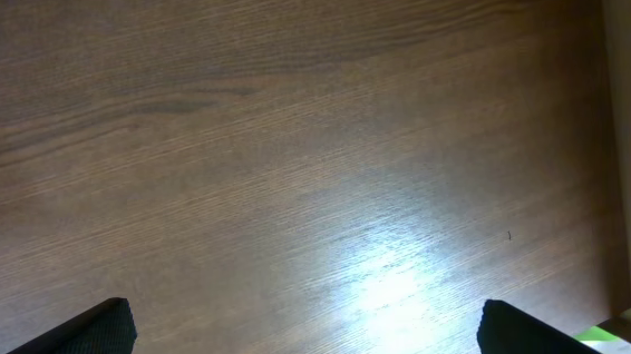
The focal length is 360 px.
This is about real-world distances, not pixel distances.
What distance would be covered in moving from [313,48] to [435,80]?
0.402ft

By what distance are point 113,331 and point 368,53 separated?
0.999ft

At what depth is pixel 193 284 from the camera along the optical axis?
0.32 metres

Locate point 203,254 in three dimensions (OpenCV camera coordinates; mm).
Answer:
(-99, 69, 315)

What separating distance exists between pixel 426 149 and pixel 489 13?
0.476ft

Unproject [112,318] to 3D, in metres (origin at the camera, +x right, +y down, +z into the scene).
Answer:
(-0.048, 0.034, 0.082)

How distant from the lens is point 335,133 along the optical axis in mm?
332

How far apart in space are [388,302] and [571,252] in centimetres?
23.0

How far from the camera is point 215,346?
32.8 centimetres

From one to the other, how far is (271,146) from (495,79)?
235 millimetres

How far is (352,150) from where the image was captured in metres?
0.34

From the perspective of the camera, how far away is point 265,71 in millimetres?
310

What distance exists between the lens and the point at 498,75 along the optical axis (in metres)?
0.37

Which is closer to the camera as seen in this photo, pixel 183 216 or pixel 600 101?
pixel 183 216

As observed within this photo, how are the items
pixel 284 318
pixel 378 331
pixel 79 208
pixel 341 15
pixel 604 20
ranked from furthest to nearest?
pixel 604 20 → pixel 378 331 → pixel 284 318 → pixel 341 15 → pixel 79 208

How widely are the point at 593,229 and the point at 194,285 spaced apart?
1.463ft

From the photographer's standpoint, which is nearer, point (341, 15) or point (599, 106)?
point (341, 15)

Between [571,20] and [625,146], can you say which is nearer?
[571,20]

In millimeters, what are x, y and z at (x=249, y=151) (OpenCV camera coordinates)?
(-58, -22, 314)

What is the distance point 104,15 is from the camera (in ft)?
0.90

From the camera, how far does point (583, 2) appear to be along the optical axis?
0.38m

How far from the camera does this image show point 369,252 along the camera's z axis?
1.166ft

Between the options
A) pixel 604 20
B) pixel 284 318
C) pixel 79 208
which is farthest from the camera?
pixel 604 20
